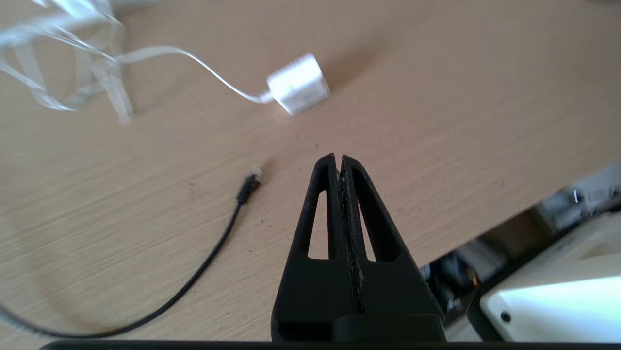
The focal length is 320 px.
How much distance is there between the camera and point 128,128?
0.385 meters

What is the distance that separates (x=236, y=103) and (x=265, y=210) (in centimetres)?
14.2

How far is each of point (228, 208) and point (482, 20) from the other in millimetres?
431

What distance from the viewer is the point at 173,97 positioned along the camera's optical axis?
398mm

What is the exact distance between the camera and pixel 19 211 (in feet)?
1.160

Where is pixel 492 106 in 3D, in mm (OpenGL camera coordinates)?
(232, 93, -401)

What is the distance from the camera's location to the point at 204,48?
417 mm

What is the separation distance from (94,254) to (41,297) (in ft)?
0.208

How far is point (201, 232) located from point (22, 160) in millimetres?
236

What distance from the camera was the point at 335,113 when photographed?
0.396m

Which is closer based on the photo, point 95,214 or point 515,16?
point 95,214

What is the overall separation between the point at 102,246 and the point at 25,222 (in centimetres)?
9.3

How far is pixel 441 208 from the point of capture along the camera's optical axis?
0.366 meters

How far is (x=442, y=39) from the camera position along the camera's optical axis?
0.429 meters

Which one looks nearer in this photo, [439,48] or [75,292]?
[75,292]

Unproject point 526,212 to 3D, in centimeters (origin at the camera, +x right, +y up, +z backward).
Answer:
(24.7, -3.8, -35.9)

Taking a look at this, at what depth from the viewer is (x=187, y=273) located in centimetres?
33.9

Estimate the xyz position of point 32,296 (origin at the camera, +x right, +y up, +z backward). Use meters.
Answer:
(-0.293, -0.123, -0.327)

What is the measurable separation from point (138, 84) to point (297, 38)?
0.215 meters

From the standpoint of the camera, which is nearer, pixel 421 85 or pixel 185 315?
pixel 185 315

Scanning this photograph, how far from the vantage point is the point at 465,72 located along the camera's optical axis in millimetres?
415
